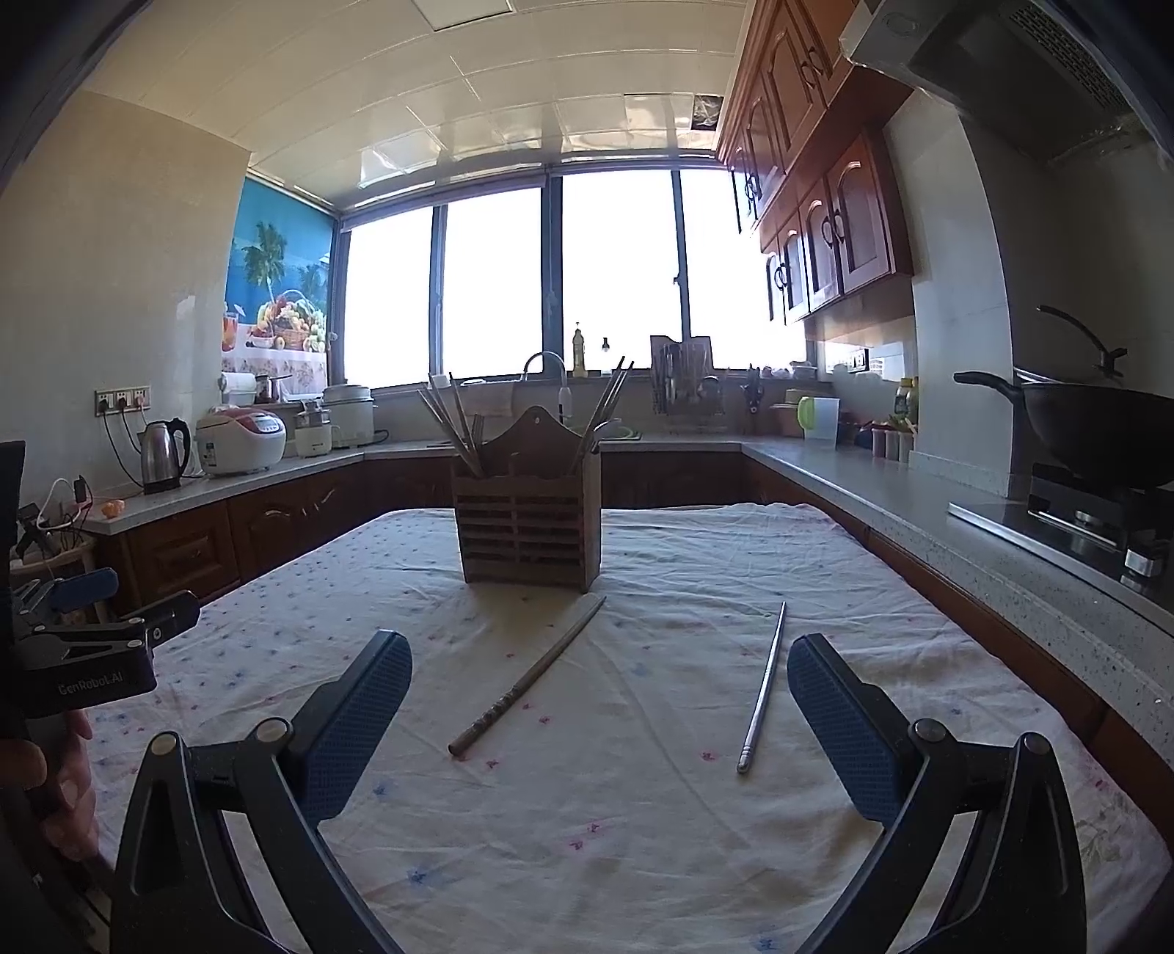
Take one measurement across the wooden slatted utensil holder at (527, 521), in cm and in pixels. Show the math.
True size: about 19.2 cm
Opposite edges: (526, 411), (526, 583)
Size in the image = 583 - 411 = 172 px
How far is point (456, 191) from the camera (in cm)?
202.8
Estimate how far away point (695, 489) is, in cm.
151.8
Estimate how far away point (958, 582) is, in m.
0.325
